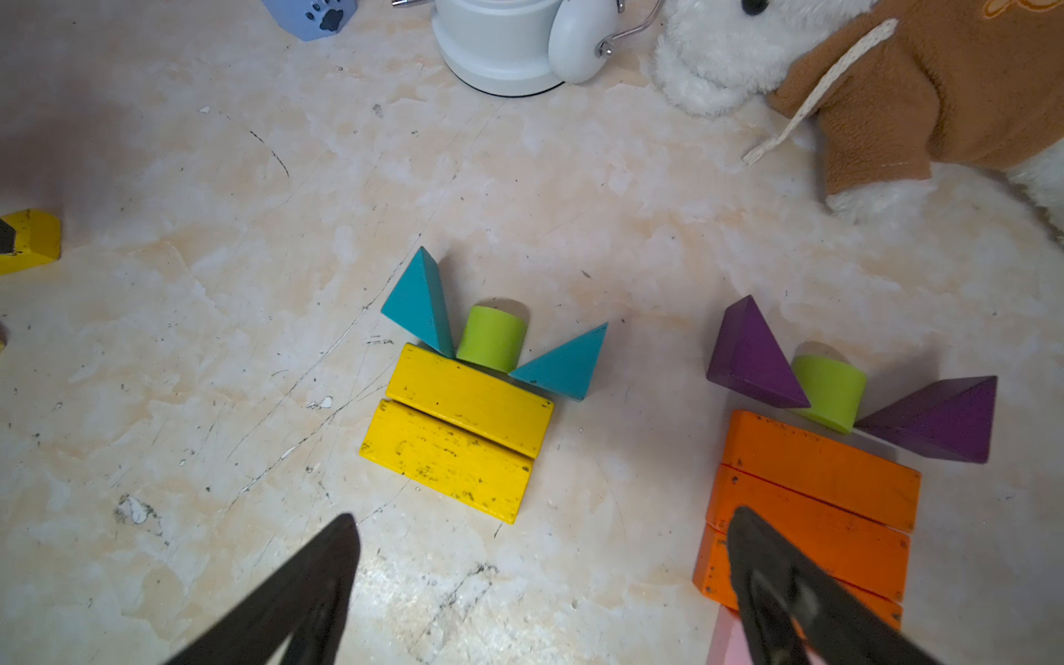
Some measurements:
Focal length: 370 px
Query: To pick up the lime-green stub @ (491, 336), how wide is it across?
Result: 34 millimeters
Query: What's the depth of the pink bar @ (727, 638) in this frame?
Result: 178 millimeters
